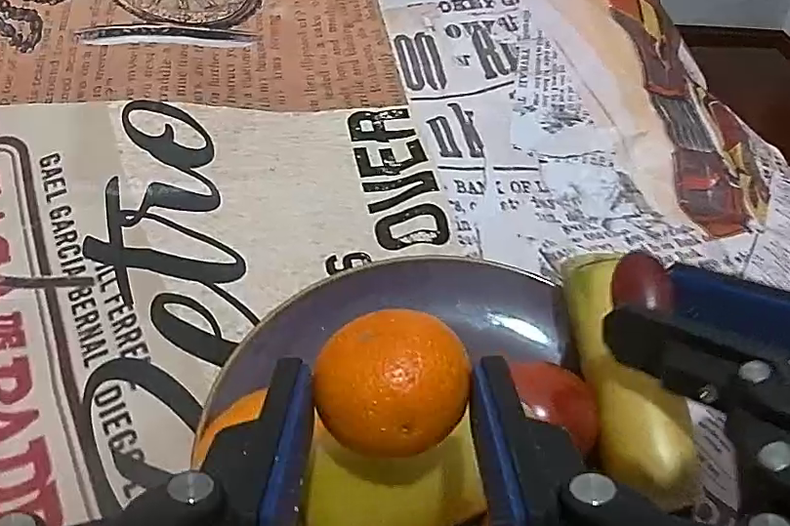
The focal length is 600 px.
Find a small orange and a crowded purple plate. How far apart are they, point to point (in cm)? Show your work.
Small orange: pixel (392, 382), depth ≈ 11.3 cm
Crowded purple plate: pixel (492, 297), depth ≈ 26.6 cm
Difference in the image plane ≈ 4.4 cm
Depth difference = 26.6 − 11.3 = 15.3 cm
Distance = √(difference in the image plane² + depth difference²) = √(4.4² + 15.3²) = 15.9 cm
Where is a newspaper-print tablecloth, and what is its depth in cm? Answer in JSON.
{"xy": [219, 82], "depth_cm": 37.2}
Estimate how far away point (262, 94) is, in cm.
37.9
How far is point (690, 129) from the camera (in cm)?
39.8
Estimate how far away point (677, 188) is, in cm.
35.9
